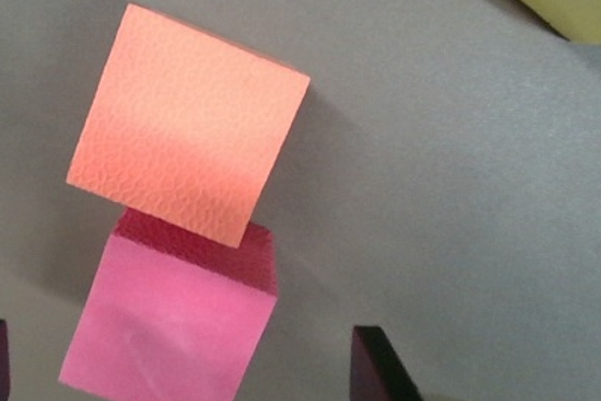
the orange block at (x=187, y=125) left-right offset relative to the gripper ... 0.1 centimetres to the right.
remaining stroke from the gripper tips to the orange block at (x=187, y=125) ... 2.2 centimetres.
